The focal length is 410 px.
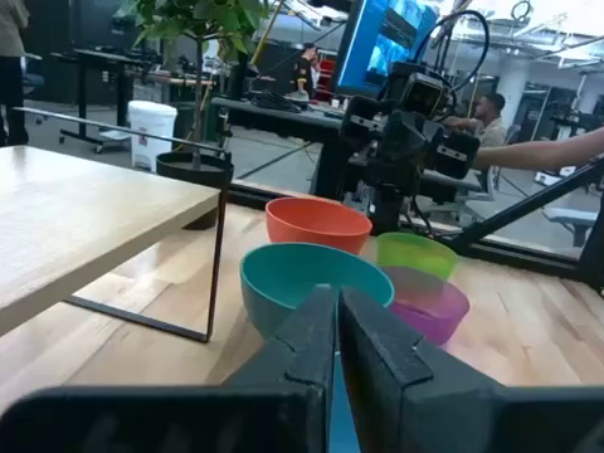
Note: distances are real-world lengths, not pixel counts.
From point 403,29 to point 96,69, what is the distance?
4.312 meters

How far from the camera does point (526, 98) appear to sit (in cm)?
407.0

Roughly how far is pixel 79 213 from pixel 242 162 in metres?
3.712

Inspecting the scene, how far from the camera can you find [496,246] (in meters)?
0.760

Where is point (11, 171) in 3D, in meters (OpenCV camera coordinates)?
(-0.210, -0.040, 0.292)

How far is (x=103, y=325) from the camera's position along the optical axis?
0.383 metres

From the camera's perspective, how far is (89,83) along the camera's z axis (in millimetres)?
4637

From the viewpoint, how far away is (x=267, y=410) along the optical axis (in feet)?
0.114

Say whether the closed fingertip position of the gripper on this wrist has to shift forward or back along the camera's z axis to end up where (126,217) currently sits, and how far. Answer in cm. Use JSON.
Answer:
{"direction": "forward", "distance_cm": 13.9}

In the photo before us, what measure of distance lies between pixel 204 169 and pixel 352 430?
464mm

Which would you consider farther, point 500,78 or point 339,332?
point 500,78

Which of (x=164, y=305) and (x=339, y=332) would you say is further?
(x=164, y=305)

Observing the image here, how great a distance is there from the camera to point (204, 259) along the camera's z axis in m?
0.545

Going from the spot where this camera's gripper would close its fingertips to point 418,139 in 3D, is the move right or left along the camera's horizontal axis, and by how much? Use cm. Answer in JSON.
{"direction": "right", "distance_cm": 13.4}

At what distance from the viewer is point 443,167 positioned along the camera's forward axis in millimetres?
577

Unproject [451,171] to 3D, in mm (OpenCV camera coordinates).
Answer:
(210, -77, 577)

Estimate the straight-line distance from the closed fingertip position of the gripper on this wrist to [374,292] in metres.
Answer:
0.317

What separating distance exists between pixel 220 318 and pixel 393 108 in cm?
37.2

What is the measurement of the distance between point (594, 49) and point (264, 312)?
4.732 meters

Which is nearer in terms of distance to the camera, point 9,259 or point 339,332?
point 339,332

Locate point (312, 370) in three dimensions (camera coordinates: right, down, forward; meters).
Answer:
(0.002, 0.022, 0.062)

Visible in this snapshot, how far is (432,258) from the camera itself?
636mm

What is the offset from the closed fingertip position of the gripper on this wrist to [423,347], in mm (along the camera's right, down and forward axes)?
(11, 1, -40)

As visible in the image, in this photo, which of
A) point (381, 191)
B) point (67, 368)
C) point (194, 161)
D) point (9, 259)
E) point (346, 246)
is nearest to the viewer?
point (9, 259)

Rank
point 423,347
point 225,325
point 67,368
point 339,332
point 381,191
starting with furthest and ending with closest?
point 381,191, point 225,325, point 67,368, point 339,332, point 423,347

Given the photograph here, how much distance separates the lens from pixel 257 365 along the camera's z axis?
0.208 ft

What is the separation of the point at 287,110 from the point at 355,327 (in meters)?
1.196
